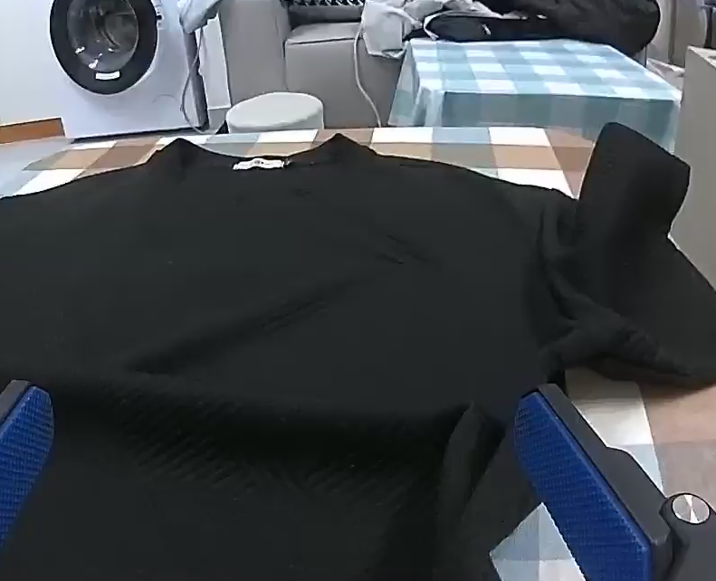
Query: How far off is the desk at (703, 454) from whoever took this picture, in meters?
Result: 0.24 m.
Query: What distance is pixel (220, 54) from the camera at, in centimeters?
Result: 187 cm.
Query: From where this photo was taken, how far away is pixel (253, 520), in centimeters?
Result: 22 cm.
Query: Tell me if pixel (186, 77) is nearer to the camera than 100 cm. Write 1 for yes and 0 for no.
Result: 0
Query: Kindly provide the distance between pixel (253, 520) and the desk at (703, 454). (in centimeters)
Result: 22 cm.
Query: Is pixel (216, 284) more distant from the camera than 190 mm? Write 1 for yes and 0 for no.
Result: 1
